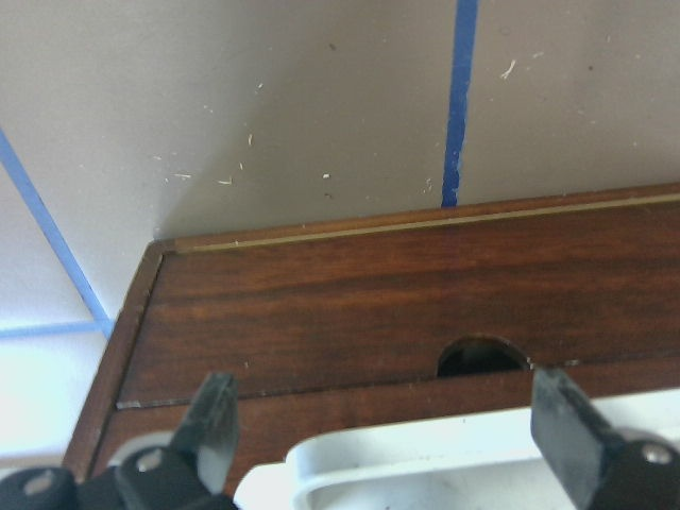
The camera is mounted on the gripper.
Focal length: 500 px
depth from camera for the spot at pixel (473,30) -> 232mm
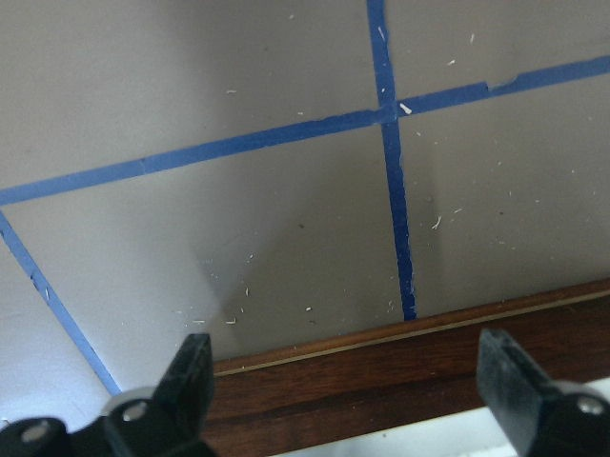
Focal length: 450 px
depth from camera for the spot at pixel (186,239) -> 283mm
